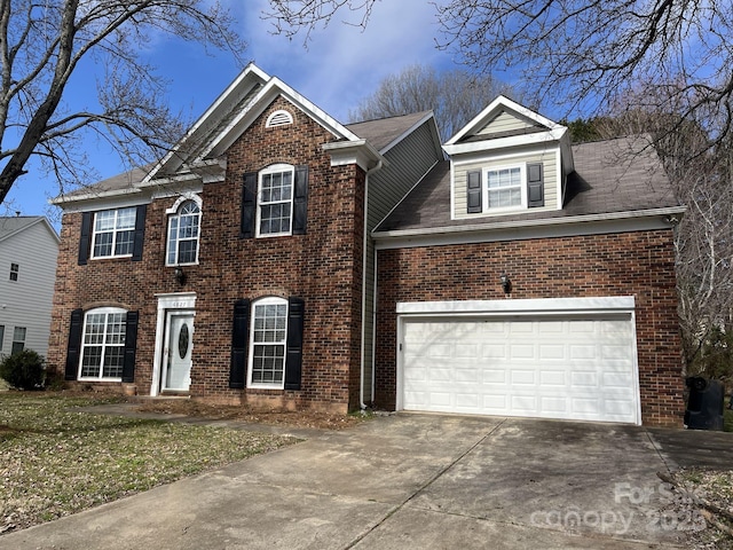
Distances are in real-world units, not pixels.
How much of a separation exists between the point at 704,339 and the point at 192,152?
1539cm

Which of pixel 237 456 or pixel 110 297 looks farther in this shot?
pixel 110 297

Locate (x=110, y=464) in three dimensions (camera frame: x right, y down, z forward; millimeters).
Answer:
(-3092, 2289, 6227)

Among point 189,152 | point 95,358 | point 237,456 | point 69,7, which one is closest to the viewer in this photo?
point 237,456

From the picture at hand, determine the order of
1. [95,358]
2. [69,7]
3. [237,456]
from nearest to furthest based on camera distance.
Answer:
[237,456]
[69,7]
[95,358]

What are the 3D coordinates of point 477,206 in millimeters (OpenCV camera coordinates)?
(2529, -1559, 11797)

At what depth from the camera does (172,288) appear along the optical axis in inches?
543

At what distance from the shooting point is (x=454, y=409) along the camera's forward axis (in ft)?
36.1

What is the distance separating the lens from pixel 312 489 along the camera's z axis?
5379 millimetres

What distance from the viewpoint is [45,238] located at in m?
28.3

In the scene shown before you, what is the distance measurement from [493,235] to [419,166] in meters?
5.30

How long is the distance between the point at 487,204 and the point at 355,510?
8486mm

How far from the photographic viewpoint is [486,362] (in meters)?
10.8

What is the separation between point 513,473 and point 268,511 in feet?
9.50

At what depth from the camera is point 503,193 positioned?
1168cm

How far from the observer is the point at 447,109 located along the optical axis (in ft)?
92.3

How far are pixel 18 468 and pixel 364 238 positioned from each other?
7618 mm

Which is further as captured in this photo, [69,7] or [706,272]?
[706,272]

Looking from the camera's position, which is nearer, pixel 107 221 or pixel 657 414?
pixel 657 414

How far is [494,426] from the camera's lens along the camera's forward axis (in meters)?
9.26

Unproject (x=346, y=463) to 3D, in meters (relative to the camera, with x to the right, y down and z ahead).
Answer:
(-0.26, 2.40, 6.57)

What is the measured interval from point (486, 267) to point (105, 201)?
1140 cm

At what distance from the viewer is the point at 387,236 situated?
11914mm
